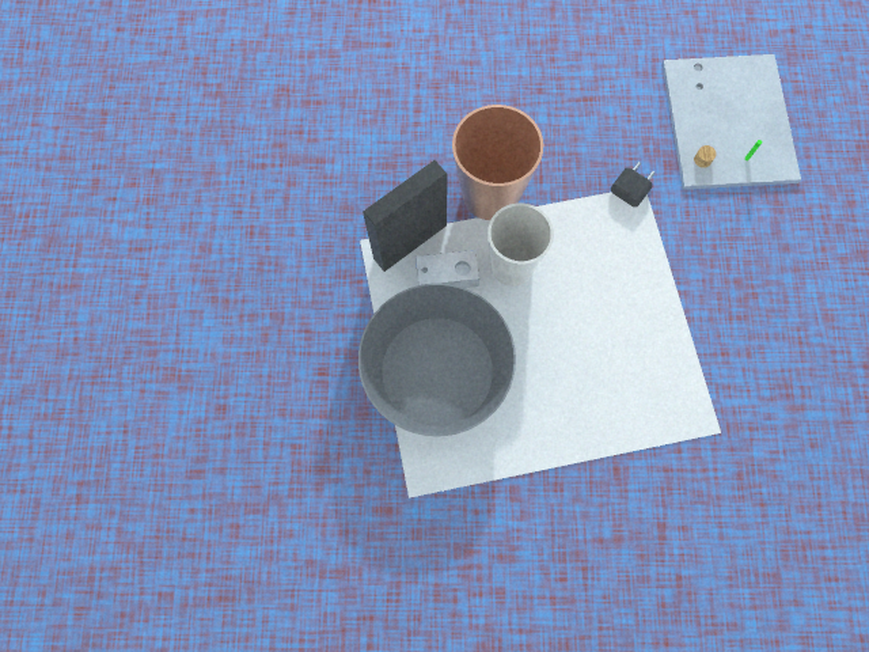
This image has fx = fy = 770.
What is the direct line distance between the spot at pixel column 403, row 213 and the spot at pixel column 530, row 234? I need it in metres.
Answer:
0.145 m
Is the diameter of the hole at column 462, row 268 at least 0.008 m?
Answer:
yes
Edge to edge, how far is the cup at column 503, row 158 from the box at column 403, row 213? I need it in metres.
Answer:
0.018 m
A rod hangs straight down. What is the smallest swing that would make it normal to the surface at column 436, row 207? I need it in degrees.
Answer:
90°
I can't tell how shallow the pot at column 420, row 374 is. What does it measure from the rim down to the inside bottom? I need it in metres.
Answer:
0.058 m
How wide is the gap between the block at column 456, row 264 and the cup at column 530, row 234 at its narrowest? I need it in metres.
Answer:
0.015 m
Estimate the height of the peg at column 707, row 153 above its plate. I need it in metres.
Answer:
0.016 m
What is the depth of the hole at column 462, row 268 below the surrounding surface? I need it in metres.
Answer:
0.009 m
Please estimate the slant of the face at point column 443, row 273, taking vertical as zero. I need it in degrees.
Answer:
90°
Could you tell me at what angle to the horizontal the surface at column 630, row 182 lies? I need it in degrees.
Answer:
1°
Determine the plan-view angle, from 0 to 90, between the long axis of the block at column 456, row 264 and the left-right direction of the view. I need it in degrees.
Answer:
6°
